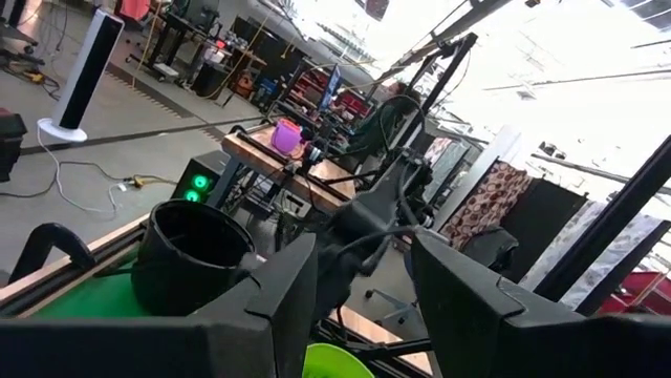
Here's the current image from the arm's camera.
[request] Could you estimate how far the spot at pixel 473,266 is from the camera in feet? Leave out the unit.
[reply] 0.3
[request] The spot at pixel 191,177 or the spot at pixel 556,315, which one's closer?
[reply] spot at pixel 556,315
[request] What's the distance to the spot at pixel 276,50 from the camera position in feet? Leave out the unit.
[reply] 17.3
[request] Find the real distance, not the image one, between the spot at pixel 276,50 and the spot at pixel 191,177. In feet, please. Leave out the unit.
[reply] 12.5
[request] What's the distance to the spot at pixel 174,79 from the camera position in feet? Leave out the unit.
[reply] 16.7
